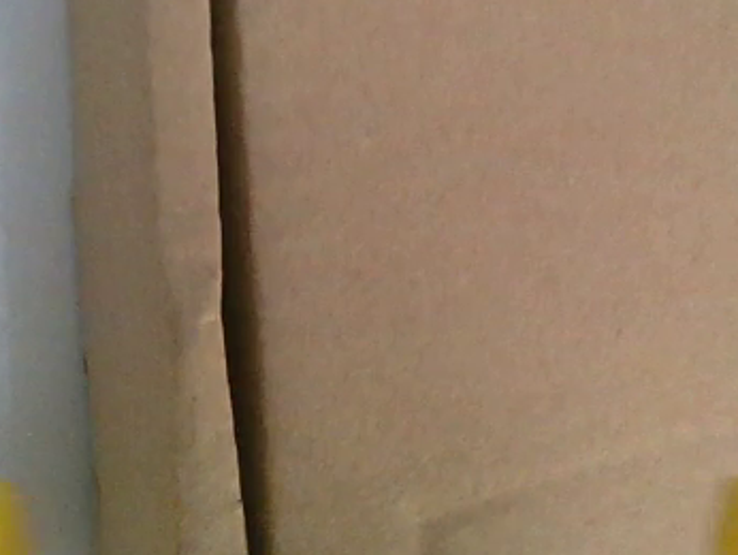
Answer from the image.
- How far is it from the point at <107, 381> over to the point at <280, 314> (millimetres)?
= 36
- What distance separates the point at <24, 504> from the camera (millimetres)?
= 128
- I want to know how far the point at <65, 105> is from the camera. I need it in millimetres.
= 133
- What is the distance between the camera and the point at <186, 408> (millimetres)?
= 91
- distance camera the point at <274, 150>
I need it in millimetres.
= 97
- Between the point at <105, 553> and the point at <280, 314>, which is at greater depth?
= point at <105, 553>
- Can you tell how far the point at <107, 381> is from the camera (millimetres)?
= 119
